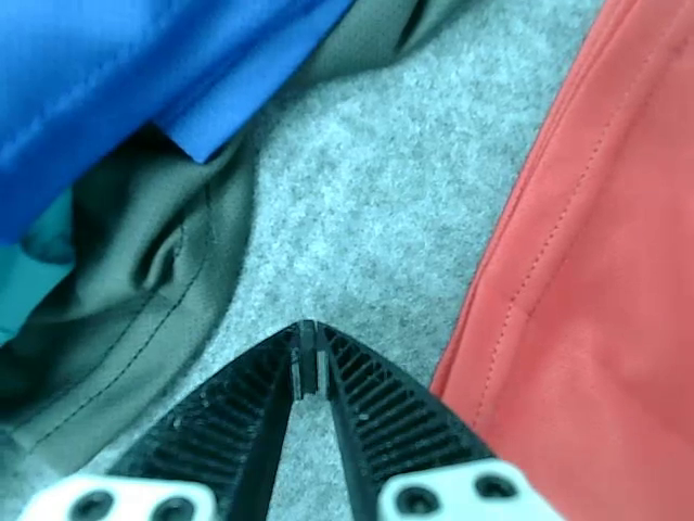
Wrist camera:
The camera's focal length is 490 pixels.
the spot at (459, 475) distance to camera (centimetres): 7.5
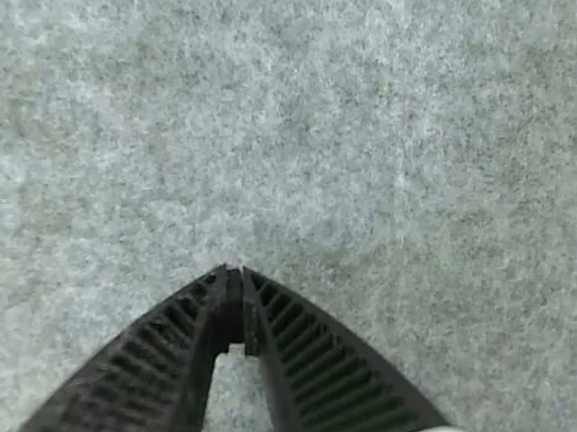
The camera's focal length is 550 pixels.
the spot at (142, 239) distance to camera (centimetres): 16.9
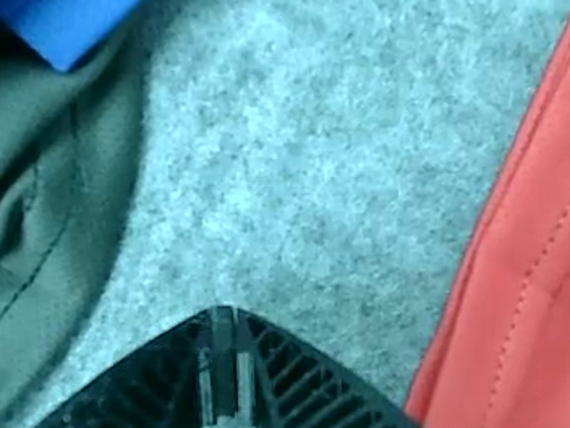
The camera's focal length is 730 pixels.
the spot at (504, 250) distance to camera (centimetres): 13.7
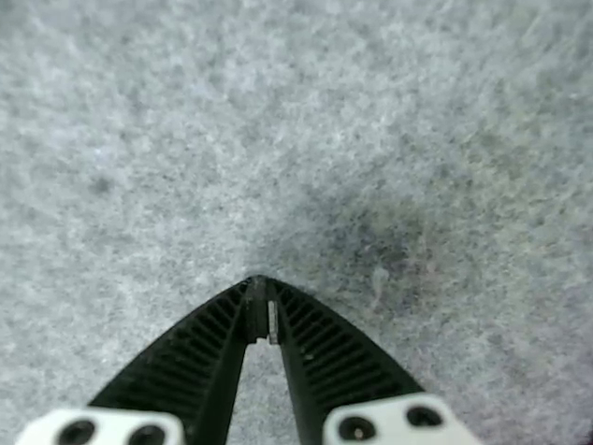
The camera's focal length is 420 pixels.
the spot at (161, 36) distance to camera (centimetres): 9.4
